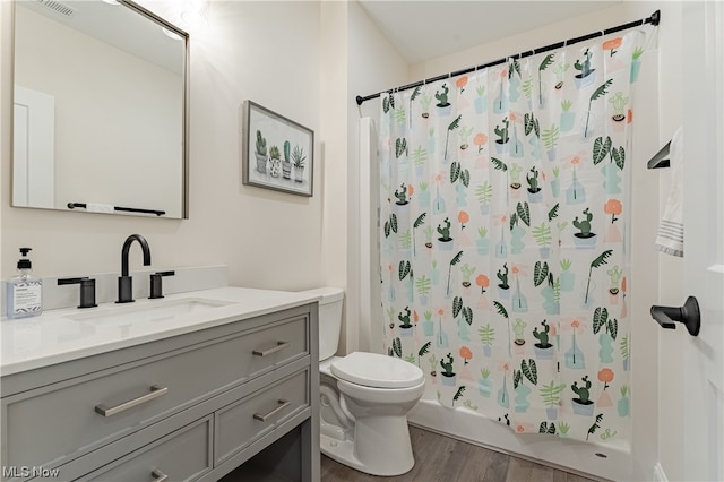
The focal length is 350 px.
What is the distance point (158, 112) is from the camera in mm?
1312

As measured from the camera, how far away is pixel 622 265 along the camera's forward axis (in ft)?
5.04

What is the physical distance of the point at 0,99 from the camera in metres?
0.94

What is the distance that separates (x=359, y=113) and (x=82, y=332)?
190 centimetres

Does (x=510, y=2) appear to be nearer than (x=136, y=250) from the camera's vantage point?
No

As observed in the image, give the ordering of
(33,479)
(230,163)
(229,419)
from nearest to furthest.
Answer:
(33,479), (229,419), (230,163)

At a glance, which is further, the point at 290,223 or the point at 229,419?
the point at 290,223

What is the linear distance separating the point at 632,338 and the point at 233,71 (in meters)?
2.19

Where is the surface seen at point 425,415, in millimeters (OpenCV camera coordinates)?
(379, 1037, 2049)

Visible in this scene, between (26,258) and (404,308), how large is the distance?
66.5 inches

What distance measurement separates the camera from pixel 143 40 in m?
1.27

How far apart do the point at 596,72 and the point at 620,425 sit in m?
1.63

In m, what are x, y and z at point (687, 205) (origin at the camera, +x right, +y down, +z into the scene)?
(0.61, -0.07, 0.64)

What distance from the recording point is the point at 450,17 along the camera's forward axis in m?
2.34

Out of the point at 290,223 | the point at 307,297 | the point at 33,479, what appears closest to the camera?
the point at 33,479

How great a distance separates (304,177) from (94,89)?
1067 mm

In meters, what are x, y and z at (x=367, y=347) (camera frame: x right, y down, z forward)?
(0.03, 0.68, 2.21)

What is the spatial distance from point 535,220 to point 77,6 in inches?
78.0

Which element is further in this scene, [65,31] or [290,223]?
[290,223]

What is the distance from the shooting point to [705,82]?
1.86 ft

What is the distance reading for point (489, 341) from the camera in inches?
71.9

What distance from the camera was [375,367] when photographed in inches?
68.1

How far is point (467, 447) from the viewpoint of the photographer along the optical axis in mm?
1873
